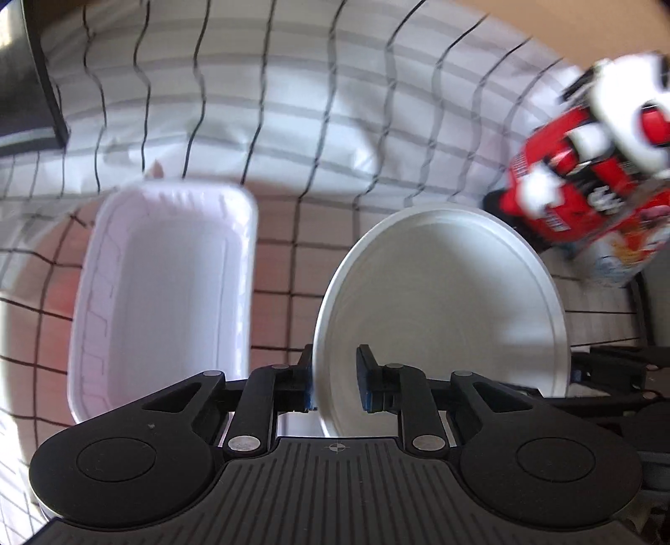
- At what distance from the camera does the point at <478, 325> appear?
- 17.5cm
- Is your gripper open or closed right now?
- Your gripper is open, with a gap between its two fingers.
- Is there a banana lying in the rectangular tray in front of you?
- No, the tray is empty.
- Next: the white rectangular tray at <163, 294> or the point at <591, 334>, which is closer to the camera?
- the white rectangular tray at <163, 294>
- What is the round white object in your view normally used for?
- It is normally used for holding or serving food.
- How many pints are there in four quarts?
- Eight pints
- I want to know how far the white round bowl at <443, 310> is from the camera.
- 16.9cm
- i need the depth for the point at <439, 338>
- 16.9cm
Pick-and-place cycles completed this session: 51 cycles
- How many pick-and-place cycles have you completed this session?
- 51 cycles
